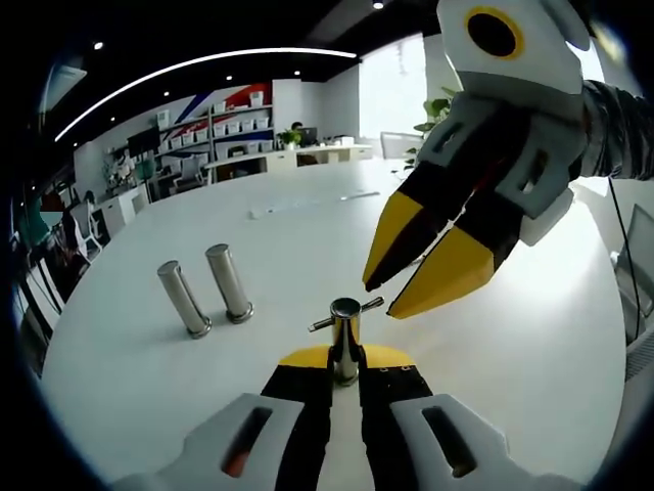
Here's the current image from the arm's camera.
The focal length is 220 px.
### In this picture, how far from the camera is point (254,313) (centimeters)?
17.4cm.

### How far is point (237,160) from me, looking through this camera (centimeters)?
266.5cm.

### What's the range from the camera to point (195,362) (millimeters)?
122mm.

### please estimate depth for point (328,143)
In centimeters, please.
354.8cm.

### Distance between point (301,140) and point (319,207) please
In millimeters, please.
3499mm.

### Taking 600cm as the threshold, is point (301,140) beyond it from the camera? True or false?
False.

